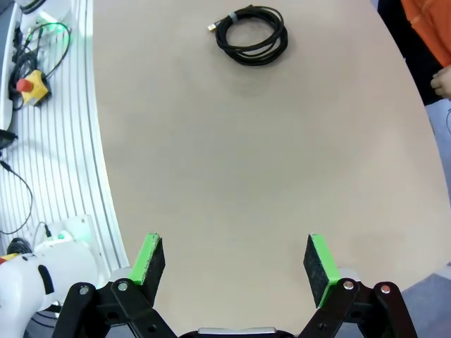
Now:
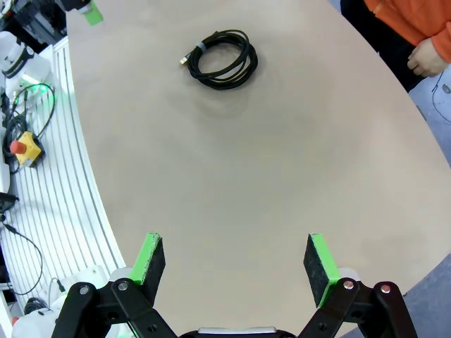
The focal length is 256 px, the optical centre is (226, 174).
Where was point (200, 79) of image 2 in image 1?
[226, 50]
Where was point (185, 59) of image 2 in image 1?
[214, 26]
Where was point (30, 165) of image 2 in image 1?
[34, 104]
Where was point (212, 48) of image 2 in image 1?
[243, 21]
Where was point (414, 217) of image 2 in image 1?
[403, 234]
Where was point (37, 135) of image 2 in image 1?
[46, 75]
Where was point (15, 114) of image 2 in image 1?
[26, 50]
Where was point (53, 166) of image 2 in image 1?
[58, 108]
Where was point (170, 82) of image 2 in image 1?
[195, 46]
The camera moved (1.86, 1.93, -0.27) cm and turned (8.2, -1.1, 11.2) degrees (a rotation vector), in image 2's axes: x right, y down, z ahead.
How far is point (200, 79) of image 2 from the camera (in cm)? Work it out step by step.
Same point in image 1: (226, 50)
Lens distortion: too large to triangulate
Depth ≈ 42.1 cm
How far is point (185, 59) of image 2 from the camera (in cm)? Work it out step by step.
Same point in image 1: (214, 26)
Lens distortion: too large to triangulate
Depth ≈ 44.4 cm
